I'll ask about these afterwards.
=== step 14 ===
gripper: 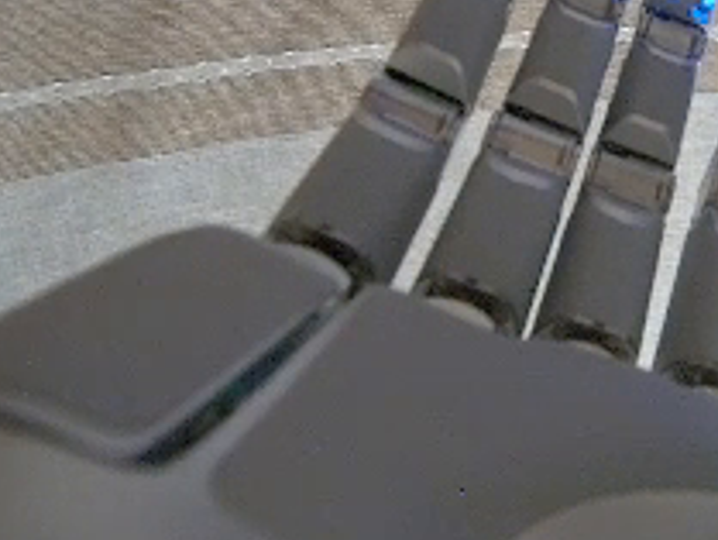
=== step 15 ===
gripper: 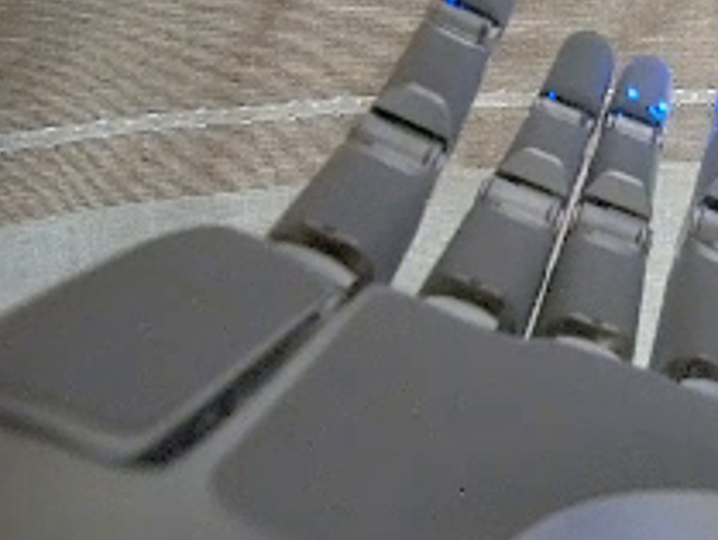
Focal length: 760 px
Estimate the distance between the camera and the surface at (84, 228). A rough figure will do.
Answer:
That's 64 cm.
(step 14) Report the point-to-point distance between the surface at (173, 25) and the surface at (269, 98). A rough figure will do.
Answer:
Just about 8 cm.
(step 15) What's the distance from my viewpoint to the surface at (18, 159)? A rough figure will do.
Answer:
That's 63 cm.
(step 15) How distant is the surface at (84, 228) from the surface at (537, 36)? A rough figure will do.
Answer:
~34 cm
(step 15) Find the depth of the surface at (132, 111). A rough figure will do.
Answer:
Close to 61 cm.
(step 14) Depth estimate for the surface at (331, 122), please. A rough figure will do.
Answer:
Around 64 cm.
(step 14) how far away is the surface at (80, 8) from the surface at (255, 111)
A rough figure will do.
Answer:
My estimate is 12 cm.
